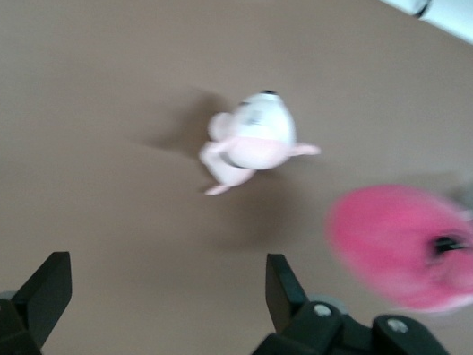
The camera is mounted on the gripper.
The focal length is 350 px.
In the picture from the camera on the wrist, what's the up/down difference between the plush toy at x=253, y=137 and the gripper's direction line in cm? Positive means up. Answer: +4.4
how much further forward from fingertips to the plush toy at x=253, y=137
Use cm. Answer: 30.2
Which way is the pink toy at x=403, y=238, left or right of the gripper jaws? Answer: right
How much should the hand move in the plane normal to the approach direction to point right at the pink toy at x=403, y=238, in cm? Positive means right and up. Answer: [+27.0, -7.5]
